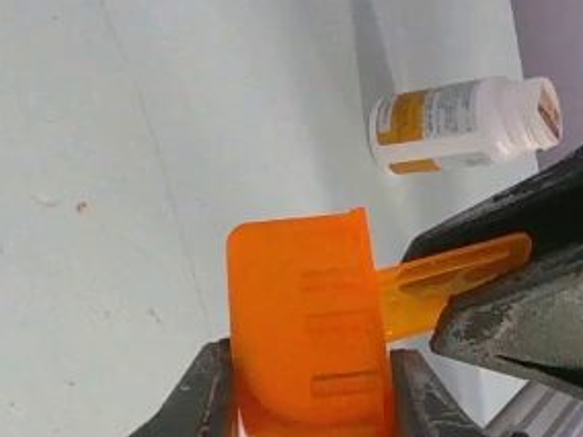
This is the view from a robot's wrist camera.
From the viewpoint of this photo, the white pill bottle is 495 mm away.
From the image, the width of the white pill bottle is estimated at 47 mm.
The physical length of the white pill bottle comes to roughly 111 mm.
